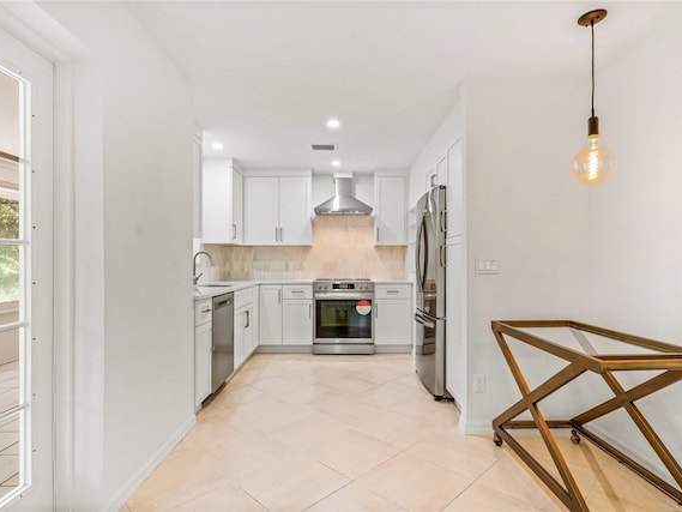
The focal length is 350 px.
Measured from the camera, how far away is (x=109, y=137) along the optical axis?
5.20ft

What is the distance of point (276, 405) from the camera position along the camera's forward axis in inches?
113

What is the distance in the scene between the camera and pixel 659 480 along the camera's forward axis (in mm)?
1723

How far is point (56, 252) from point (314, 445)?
1.77 m

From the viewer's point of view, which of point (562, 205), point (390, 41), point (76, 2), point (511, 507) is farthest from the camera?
point (562, 205)

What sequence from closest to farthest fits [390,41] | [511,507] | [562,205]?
[511,507], [390,41], [562,205]

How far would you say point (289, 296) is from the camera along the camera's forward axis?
178 inches

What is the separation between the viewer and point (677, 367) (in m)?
1.38

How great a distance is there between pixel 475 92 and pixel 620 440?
7.87 ft

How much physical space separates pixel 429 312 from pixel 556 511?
168 centimetres

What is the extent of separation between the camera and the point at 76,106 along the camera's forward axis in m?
1.54

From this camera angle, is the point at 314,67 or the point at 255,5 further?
the point at 314,67

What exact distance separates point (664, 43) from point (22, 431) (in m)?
3.51

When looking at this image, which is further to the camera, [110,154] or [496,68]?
[496,68]

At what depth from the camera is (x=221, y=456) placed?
211cm

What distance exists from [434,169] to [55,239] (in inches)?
116

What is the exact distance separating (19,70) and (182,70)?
3.48 feet

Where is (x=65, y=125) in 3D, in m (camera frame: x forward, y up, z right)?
(1.52, 0.56, -1.19)

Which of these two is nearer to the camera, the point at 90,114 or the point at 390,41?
the point at 90,114

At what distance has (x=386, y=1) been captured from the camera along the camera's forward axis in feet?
5.55

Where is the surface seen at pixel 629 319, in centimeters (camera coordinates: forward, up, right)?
(214, -38, 174)

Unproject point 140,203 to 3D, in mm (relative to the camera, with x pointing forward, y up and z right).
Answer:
(1836, 274, -1038)

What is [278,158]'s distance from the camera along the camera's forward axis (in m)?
4.28
